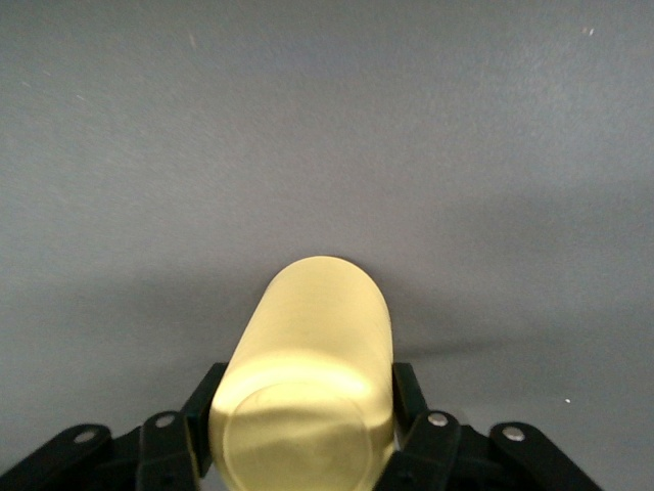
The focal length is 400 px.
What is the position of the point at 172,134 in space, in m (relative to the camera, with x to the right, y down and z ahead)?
(-0.076, -0.054, 0.190)

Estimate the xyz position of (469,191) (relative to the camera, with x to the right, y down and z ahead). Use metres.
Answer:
(0.066, -0.026, 0.185)

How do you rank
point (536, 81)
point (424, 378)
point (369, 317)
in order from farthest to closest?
1. point (424, 378)
2. point (536, 81)
3. point (369, 317)

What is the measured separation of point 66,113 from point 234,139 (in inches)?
3.31

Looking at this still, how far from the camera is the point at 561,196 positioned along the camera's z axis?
18.3 centimetres

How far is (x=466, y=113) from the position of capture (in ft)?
0.591

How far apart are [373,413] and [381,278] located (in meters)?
0.086

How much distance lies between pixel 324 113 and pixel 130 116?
0.094m

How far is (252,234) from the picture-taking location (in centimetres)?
19.5

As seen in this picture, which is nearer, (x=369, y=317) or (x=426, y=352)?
(x=369, y=317)

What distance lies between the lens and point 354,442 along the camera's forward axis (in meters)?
0.115

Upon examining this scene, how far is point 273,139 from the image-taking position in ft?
0.614

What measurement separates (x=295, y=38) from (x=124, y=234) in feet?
0.416

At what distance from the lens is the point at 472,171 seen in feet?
0.604

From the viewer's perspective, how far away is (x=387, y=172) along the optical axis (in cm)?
18.6

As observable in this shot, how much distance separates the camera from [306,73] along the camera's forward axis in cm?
18.2

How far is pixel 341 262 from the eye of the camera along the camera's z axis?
0.191 meters

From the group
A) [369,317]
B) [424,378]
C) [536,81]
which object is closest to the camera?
[369,317]

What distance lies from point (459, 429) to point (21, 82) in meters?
0.241

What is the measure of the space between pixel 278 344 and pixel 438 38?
0.491 ft

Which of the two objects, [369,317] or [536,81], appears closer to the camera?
[369,317]

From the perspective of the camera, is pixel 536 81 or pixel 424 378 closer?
pixel 536 81

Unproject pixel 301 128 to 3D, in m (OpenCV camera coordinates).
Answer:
(-0.013, -0.056, 0.186)
